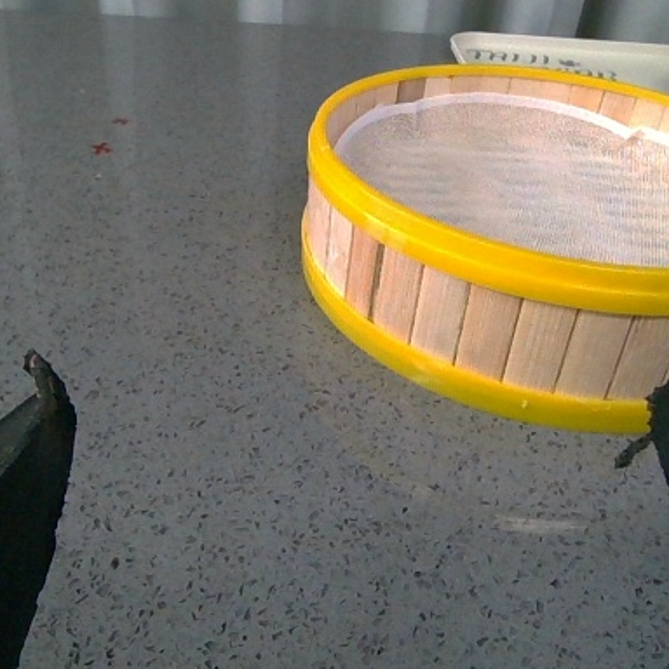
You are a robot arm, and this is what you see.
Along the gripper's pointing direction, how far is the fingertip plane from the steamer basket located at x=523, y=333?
Approx. 11.5 cm
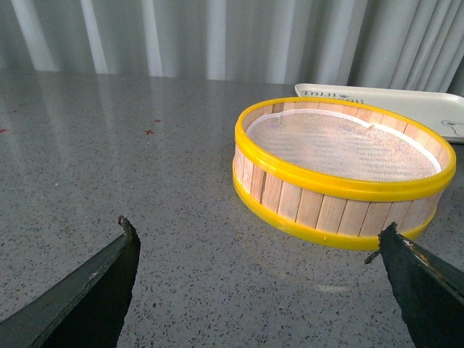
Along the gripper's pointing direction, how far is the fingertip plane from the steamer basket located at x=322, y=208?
Approx. 11.5 cm
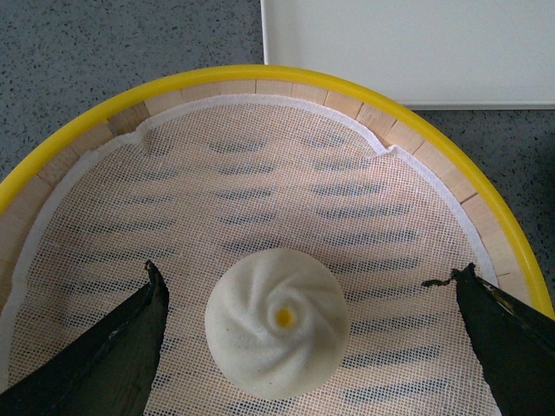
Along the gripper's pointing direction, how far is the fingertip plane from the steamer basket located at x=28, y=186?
Approx. 4.4 cm
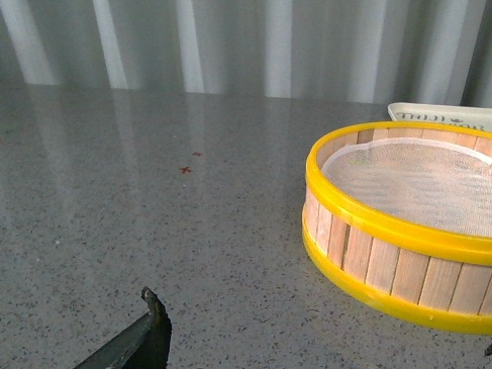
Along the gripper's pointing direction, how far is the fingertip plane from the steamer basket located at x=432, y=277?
Approx. 11.6 cm
